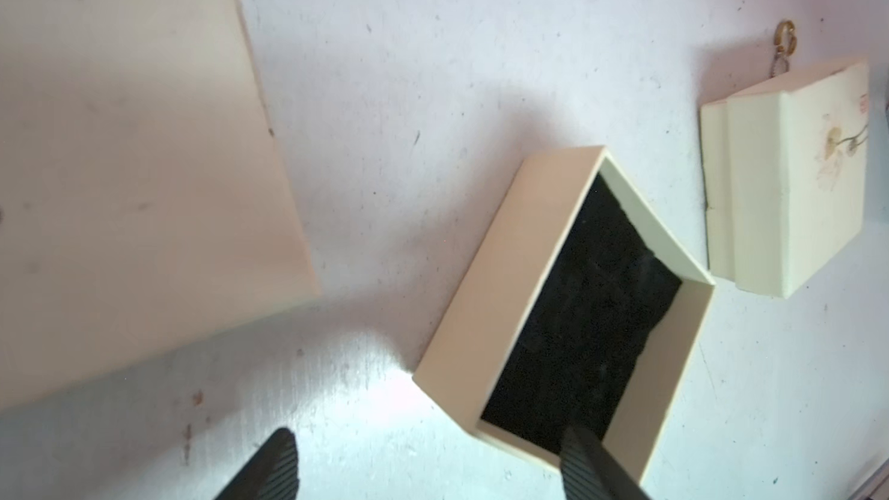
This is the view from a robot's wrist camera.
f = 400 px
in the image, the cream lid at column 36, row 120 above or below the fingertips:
Above.
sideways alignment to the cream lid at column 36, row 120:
Left: 65 mm.
